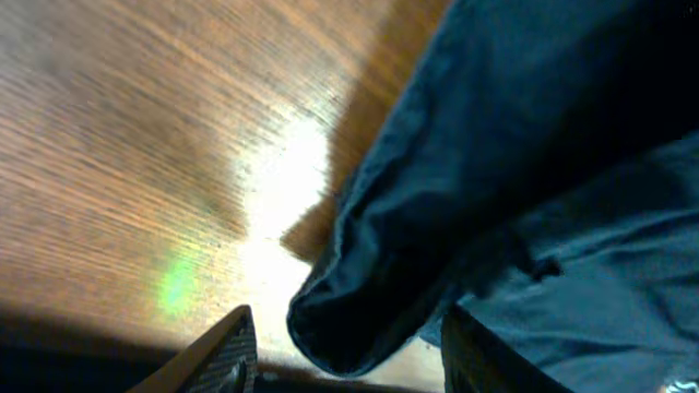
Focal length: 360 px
<question>Camera frame question: should the TCP go up or down to point at the navy cloth at pixel <518, 203>?</question>
<answer>Up</answer>
<question>Estimate the distance between the camera and the navy cloth at pixel <518, 203>.</question>
<answer>96 mm</answer>
<question>Camera view: the navy cloth at pixel <518, 203> left or right of the gripper?</question>
<answer>Right</answer>
